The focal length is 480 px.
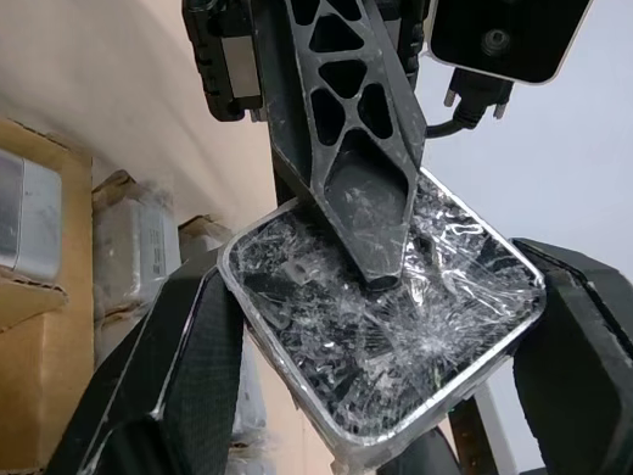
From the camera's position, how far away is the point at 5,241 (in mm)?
121

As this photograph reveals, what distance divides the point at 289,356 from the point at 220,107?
9.0 cm

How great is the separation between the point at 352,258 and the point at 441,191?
0.02m

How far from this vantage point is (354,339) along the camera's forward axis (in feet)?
0.25

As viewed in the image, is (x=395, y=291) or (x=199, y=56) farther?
(x=199, y=56)

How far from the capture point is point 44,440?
0.373 ft

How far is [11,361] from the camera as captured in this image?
124 millimetres

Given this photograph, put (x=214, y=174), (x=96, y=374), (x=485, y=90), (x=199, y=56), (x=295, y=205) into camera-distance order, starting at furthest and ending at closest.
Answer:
(x=214, y=174) → (x=485, y=90) → (x=199, y=56) → (x=295, y=205) → (x=96, y=374)

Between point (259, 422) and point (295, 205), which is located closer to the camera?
point (295, 205)

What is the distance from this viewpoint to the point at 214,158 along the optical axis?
0.31 m

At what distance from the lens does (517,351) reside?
8.6 cm

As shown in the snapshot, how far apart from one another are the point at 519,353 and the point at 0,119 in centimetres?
15.3

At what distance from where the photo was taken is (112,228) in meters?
0.17

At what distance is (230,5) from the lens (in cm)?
11.4

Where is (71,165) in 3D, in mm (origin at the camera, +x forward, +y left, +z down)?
(158, 80, -24)

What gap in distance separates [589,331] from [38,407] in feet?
0.39

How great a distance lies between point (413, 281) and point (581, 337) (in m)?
0.03

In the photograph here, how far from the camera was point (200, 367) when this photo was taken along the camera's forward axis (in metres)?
0.07

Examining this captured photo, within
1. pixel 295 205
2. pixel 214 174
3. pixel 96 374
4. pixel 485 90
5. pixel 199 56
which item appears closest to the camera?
pixel 96 374

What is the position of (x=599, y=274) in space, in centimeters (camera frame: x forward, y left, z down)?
(7.6, -4.6, 0.6)

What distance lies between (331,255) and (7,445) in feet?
0.30

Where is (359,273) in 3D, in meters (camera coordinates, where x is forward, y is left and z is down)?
(0.078, -0.007, 0.006)

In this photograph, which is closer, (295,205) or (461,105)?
(295,205)
